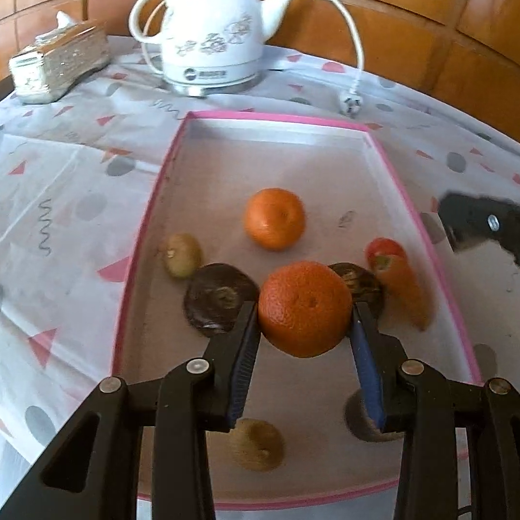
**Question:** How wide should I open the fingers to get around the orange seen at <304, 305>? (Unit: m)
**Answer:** 0.035 m

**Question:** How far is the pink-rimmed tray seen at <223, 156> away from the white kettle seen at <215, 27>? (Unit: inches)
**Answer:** 7.1 in

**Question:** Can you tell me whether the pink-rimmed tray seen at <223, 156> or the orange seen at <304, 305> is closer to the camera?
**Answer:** The orange

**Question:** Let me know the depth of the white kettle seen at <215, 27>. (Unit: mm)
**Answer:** 285 mm

